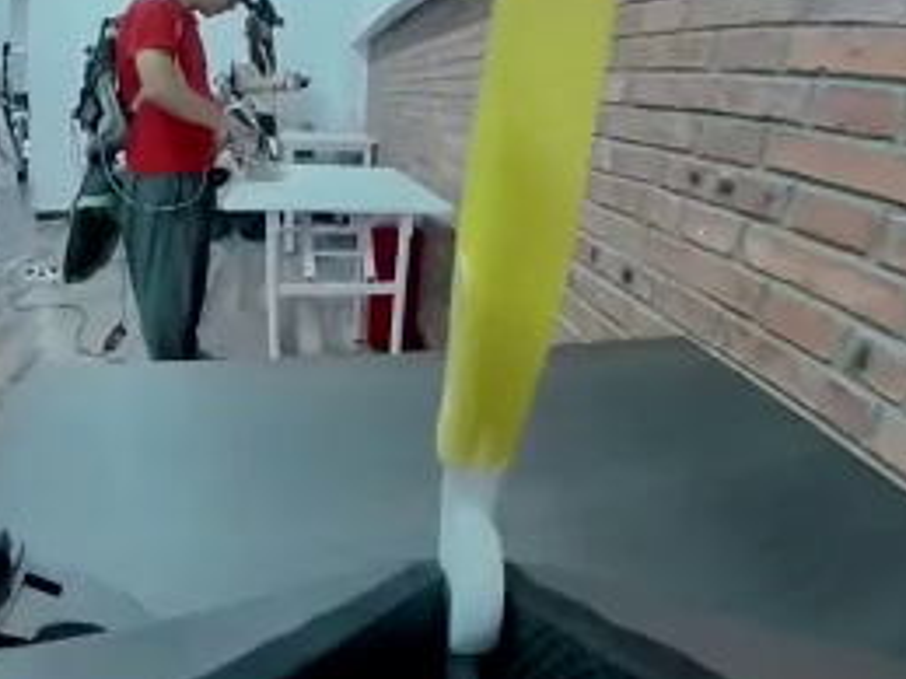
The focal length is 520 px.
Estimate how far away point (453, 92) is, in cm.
176.9
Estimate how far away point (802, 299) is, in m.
0.542
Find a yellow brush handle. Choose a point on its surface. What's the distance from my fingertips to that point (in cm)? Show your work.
Where the fingertips would meet: pixel (448, 549), depth ≈ 10.7 cm
Yellow brush handle: pixel (515, 208), depth ≈ 7.4 cm
Ahead = object depth − fingertip depth = 7.4 − 10.7 = -3.3 cm
Right of the fingertips ≈ 1.2 cm
Down from the fingertips ≈ -6.7 cm
Total distance = √(ahead² + right² + down²) = √((-3.3)² + 1.2² + (-6.7)²) = 7.6 cm
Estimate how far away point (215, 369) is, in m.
0.495
